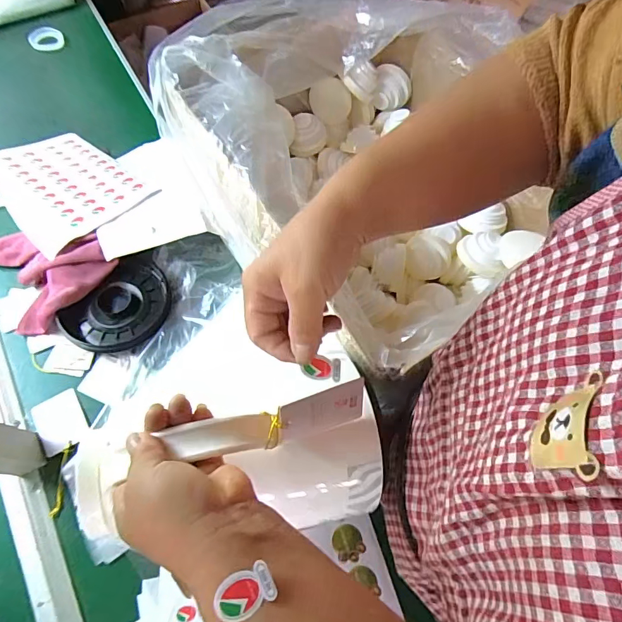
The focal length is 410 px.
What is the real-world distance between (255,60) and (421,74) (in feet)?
1.171

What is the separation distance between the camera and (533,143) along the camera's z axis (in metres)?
0.301

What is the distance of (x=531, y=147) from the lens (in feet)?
0.994

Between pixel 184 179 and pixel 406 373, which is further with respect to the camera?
pixel 184 179

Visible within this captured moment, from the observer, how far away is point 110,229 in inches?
22.66

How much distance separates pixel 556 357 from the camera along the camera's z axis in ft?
0.702

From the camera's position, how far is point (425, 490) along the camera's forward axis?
1.099ft

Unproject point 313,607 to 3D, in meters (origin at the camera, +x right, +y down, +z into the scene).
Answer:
(0.001, 0.145, 0.203)

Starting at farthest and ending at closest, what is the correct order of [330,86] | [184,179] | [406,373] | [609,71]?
[330,86] → [184,179] → [406,373] → [609,71]

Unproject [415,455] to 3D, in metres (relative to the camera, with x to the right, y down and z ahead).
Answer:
(0.089, 0.123, 0.352)

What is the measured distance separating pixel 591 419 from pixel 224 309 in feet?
1.526

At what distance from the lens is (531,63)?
27.7cm

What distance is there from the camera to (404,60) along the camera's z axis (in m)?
0.798

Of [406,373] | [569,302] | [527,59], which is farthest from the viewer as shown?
[406,373]

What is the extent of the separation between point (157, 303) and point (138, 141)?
0.311 metres

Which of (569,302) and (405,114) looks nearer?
(569,302)

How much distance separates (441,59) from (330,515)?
0.722m

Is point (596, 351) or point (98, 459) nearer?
point (596, 351)

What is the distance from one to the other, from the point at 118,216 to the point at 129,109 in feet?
0.903

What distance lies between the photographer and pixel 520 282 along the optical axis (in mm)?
267

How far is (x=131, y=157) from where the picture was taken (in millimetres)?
662

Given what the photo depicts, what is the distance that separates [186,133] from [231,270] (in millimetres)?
212

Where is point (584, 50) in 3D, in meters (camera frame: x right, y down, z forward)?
(0.170, -0.162, 0.258)
